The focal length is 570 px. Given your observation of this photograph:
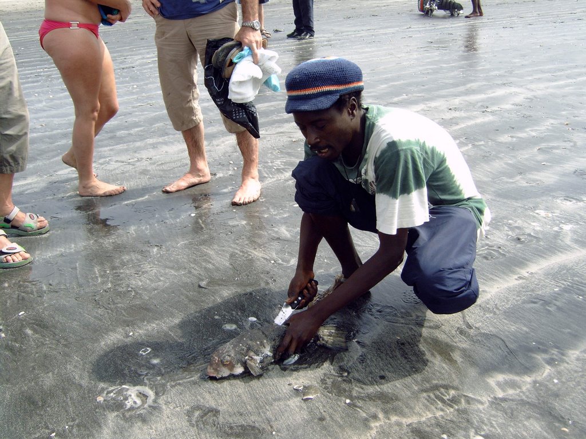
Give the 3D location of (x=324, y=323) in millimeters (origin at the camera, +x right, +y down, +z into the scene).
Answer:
(132, 442, 2418)

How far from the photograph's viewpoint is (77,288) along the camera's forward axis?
2.82 meters

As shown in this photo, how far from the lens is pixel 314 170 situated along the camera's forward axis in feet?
8.05

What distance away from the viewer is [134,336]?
243 centimetres

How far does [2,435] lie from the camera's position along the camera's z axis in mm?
1901

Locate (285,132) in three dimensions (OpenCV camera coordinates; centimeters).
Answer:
(-6, -76, 495)

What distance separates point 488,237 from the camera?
305 cm

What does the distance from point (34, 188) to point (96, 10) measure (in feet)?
4.59

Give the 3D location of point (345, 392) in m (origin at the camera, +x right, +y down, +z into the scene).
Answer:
(0.19, 0.62, 2.04)

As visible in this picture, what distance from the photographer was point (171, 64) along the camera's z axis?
3840 mm

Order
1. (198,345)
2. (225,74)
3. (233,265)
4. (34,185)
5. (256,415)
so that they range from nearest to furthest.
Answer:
(256,415)
(198,345)
(233,265)
(225,74)
(34,185)

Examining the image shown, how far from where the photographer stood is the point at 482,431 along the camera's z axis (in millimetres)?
1826

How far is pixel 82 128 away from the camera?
377cm

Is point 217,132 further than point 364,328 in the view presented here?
Yes

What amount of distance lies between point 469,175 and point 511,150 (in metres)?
1.97

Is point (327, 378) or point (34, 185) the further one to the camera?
point (34, 185)

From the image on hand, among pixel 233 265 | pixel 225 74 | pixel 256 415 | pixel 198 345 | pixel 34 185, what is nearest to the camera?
pixel 256 415

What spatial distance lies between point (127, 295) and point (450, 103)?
3.85 meters

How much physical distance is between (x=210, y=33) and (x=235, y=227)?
4.22 ft

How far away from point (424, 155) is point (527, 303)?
0.86 metres

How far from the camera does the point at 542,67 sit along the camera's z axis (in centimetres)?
675

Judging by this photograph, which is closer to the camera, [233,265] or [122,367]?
[122,367]

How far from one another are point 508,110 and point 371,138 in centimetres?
349
